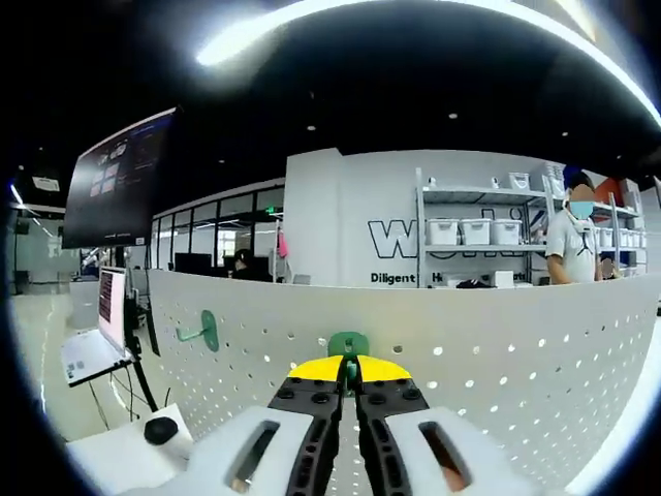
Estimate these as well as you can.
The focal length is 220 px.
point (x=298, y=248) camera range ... 2.7 metres.
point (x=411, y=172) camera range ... 2.6 metres.
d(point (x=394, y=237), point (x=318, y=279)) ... 1.1 metres.
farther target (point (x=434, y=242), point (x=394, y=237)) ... Point (x=394, y=237).
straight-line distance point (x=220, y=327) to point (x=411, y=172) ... 2.8 metres.
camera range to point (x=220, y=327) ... 0.2 metres.
